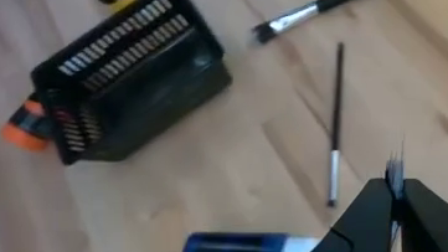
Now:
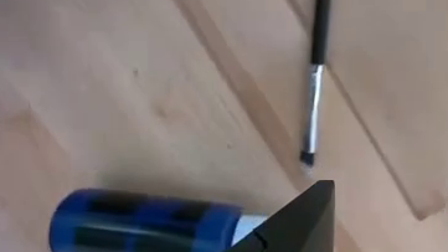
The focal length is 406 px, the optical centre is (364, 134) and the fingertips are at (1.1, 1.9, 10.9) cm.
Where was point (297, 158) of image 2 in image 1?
[324, 205]
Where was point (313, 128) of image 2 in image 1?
[333, 186]
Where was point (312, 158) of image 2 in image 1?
[333, 203]
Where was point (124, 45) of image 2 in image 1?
[237, 159]
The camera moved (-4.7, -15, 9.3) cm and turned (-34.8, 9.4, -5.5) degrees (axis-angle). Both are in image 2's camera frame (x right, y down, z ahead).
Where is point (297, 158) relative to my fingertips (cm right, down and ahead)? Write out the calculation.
Match in image 1: (324, 205)
Lens distortion: small
Without the rotation = (324, 205) rotated by (34.8, -9.4, 5.5) degrees = (252, -65)
Parallax in y = -65 - 158 = -223 px
Pixels from centre = -65 - 134 = -199 px
Depth = (focal length * move down - pixels from centre * move ahead) / parallax = (406 * (-15) - (-199) * 9.3) / (-223) = (-6090 - (-1850.7)) / (-223) = -4239.3 / (-223) = 19.0 cm
Right of the camera = (x - centre x) * depth / focal length = (297 - 364) * 19.0 / 406 = -3.1 cm
Down from the camera = (y - centre y) * depth / focal length = (158 - 134) * 19.0 / 406 = 1.1 cm
Offset = (right, down, depth) - fingertips = (-3.1, 1.1, 19.0) - (1.1, 1.9, 10.9) = (-4.2, -0.8, 8.1) cm
Would the fingertips close on that exact spot? no
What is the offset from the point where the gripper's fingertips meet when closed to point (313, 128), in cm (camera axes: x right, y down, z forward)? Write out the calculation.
Match in image 1: (333, 186)
Lens distortion: small
Without the rotation = (333, 186) rotated by (34.8, -9.4, 5.5) degrees = (262, -88)
Parallax in y = -88 - 128 = -216 px
Pixels from centre = -88 - 134 = -222 px
Depth = (focal length * move down - pixels from centre * move ahead) / parallax = (406 * (-15) - (-222) * 9.3) / (-216) = (-6090 - (-2064.6)) / (-216) = -4025.4 / (-216) = 18.6 cm
Right of the camera = (x - centre x) * depth / focal length = (313 - 364) * 18.6 / 406 = -2.3 cm
Down from the camera = (y - centre y) * depth / focal length = (128 - 134) * 18.6 / 406 = -0.3 cm
Offset = (right, down, depth) - fingertips = (-2.3, -0.3, 18.6) - (1.1, 1.9, 10.9) = (-3.4, -2.2, 7.7) cm
Would the fingertips close on that exact spot? no
